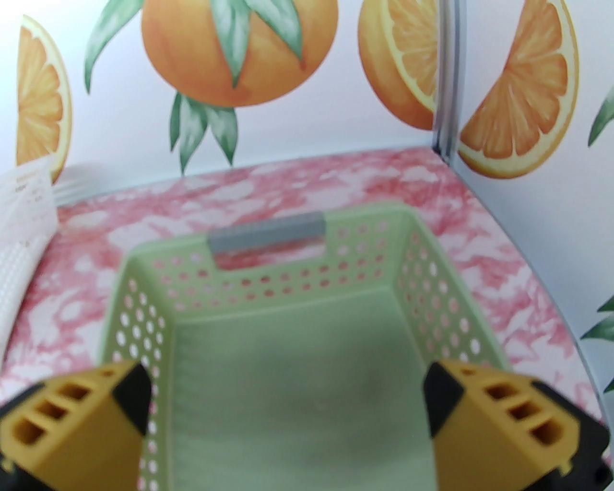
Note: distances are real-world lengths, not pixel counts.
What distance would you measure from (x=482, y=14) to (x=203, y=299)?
48.1 cm

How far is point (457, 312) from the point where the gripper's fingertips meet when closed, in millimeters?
116

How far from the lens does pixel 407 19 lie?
355 millimetres

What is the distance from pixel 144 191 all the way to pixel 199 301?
0.267 m

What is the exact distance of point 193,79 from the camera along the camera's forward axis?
39.3 cm

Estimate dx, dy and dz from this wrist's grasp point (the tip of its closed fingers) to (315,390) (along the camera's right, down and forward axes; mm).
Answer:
(17, 60, 109)

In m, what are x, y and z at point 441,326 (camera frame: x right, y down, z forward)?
(0.095, 0.059, 0.176)

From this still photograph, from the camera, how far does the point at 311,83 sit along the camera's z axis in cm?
41.7

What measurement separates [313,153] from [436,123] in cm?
21.3

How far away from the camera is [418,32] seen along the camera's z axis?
36.9cm

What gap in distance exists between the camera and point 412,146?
0.494m

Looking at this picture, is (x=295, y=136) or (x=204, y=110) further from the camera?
(x=295, y=136)

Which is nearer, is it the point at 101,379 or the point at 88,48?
the point at 101,379

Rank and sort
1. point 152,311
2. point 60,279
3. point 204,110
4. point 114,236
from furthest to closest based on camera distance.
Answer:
point 204,110 → point 114,236 → point 60,279 → point 152,311

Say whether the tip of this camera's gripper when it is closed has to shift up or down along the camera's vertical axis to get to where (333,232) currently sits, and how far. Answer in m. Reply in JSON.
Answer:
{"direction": "up", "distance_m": 0.048}

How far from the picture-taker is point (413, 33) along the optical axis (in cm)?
37.0

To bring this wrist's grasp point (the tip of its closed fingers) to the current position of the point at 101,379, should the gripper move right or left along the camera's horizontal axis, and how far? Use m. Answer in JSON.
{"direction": "left", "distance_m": 0.055}

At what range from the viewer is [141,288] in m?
0.210

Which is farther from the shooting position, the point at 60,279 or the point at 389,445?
the point at 60,279

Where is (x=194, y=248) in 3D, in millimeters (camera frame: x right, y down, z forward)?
(-63, 12, 211)

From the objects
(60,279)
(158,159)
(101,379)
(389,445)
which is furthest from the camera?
(158,159)

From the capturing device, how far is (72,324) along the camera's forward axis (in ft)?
0.845

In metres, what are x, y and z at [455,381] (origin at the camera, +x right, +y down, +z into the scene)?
(0.047, 0.042, 0.073)

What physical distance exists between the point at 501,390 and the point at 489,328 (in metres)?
0.076

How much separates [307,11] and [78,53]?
0.336 meters

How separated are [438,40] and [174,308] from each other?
492 millimetres

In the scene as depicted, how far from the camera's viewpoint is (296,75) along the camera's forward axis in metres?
0.407
